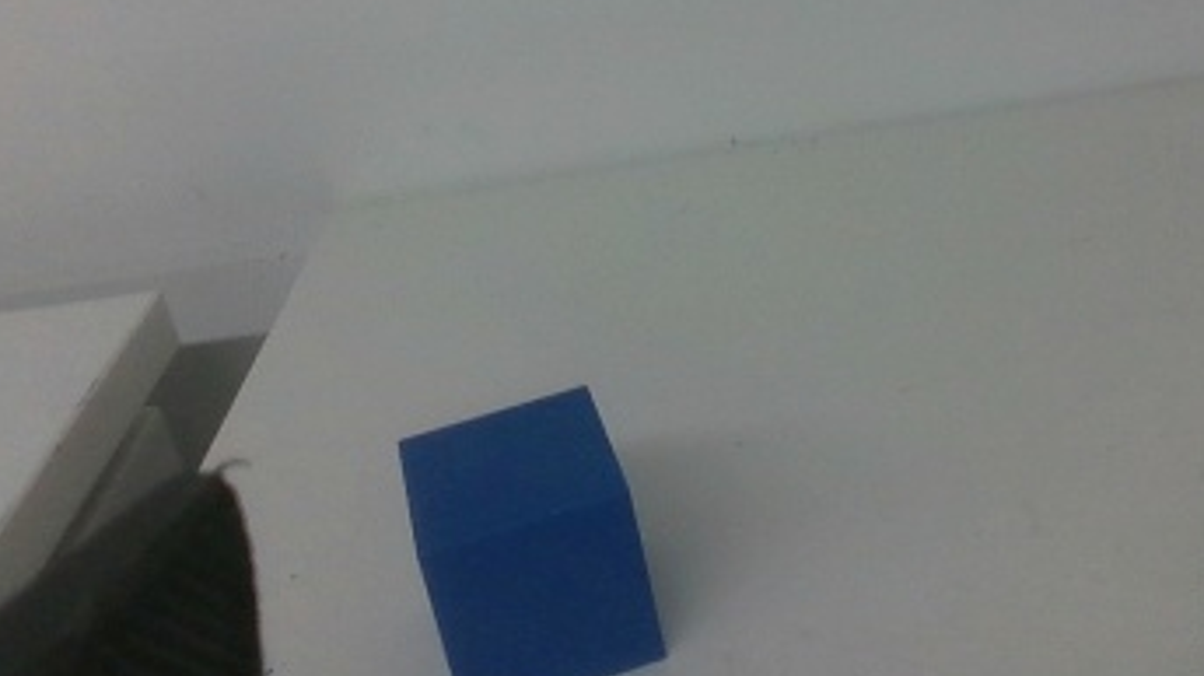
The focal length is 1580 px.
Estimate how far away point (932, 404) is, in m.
0.463
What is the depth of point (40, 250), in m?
0.680
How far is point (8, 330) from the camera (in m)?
0.614
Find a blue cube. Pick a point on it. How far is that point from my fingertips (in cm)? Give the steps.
Where the fingertips would meet: at (752, 557), depth ≈ 11.9 cm
Blue cube: at (519, 499), depth ≈ 36.6 cm
Ahead = object depth - fingertip depth = 36.6 - 11.9 = 24.7 cm
Right of the fingertips ≈ -4.6 cm
Down from the fingertips ≈ 4.6 cm
Distance = √(ahead² + right² + down²) = √(24.7² + (-4.6)² + 4.6²) = 25.5 cm
